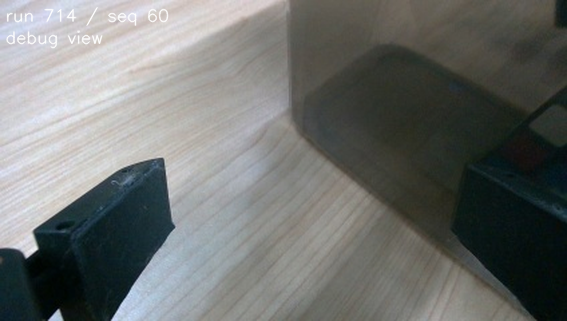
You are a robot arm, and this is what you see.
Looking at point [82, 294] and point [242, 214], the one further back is point [242, 214].
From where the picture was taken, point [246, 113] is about 17.8 cm away.
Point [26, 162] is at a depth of 15.1 cm.
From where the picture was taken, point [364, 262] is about 13.4 cm away.
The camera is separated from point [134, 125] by 16.8 cm.
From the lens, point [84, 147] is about 15.8 cm away.
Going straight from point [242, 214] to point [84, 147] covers 9.6 cm.
